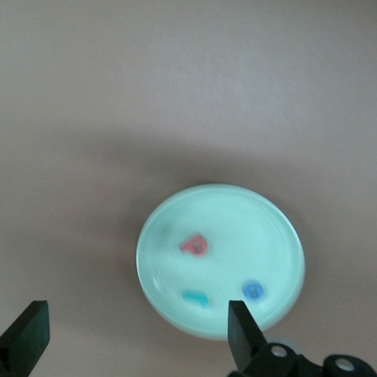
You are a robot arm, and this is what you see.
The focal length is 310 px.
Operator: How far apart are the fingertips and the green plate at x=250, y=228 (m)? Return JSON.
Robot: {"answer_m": 0.241}
